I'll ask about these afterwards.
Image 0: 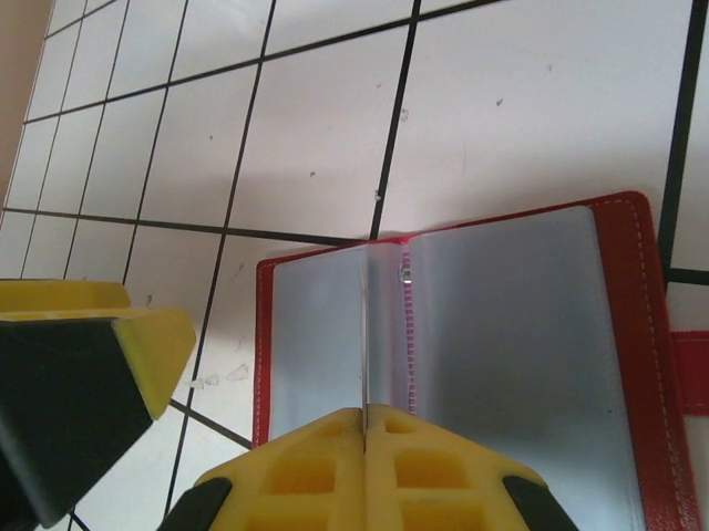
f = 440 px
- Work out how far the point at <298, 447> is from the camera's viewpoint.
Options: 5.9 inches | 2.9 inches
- 2.9 inches
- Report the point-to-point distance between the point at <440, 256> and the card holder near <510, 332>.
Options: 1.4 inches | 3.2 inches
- 1.4 inches
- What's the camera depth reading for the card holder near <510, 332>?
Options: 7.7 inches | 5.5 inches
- 5.5 inches
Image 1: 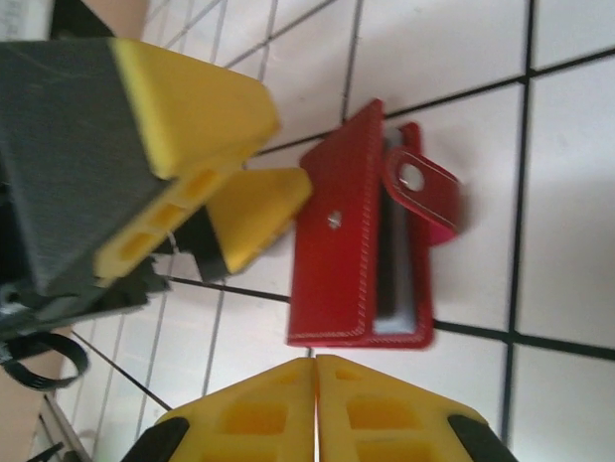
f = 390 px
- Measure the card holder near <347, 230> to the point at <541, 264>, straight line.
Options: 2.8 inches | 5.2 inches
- 2.8 inches
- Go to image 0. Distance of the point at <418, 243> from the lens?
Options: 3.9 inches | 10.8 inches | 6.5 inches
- 6.5 inches
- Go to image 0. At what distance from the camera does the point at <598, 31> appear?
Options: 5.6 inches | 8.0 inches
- 5.6 inches
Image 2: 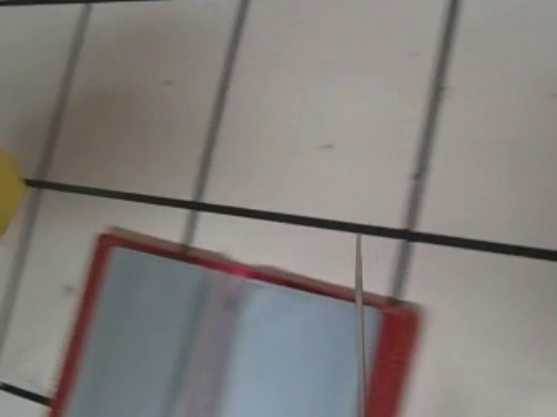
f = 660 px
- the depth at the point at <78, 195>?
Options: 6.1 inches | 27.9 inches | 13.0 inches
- 13.0 inches
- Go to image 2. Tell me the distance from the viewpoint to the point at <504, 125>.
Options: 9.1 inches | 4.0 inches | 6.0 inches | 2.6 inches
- 9.1 inches
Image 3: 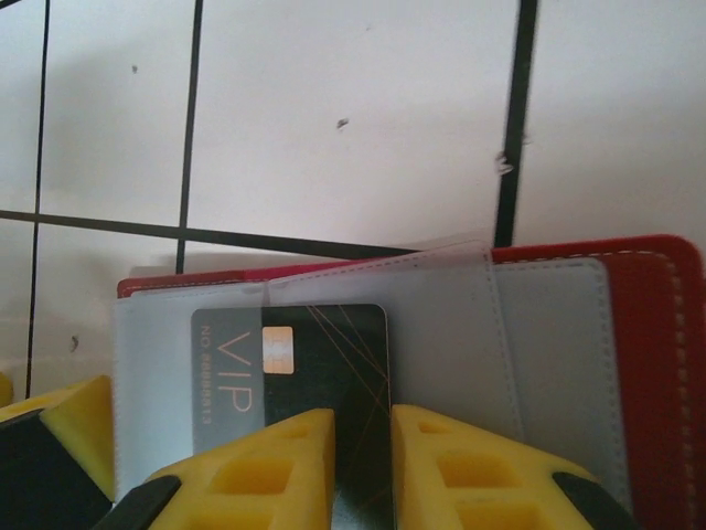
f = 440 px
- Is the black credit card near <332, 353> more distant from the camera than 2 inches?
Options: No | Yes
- Yes
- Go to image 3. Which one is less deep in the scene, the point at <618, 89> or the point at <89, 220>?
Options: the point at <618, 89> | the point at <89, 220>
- the point at <618, 89>
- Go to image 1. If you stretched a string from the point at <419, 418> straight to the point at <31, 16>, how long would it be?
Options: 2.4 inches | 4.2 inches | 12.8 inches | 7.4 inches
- 7.4 inches
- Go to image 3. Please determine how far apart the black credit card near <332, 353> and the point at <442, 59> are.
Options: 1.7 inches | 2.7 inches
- 2.7 inches
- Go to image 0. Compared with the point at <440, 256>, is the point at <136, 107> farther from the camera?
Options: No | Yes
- Yes
